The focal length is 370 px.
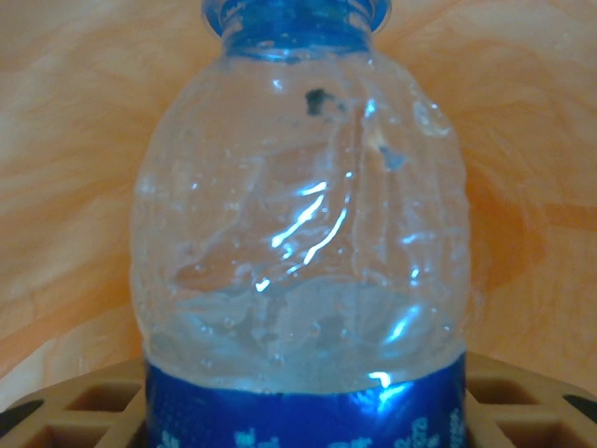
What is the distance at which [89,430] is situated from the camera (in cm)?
5.6

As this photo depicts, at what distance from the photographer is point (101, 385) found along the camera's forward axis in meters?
0.068

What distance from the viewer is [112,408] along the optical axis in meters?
0.061

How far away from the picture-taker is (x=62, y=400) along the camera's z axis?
0.063m

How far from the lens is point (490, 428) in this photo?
0.055m

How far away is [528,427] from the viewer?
0.178 feet

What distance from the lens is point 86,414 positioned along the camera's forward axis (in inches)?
2.31

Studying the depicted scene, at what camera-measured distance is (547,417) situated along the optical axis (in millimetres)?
55

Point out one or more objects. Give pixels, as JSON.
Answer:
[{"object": "clear bottle", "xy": [299, 233]}]
